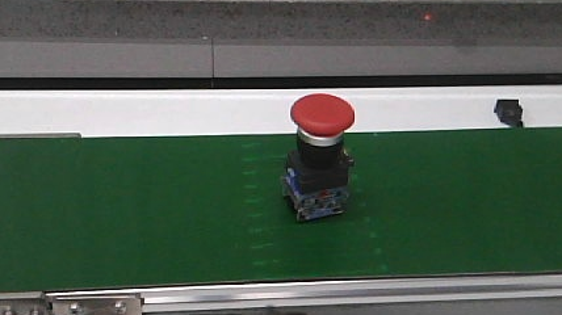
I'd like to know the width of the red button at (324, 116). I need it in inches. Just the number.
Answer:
1.4
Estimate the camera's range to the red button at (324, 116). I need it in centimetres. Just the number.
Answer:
37.4
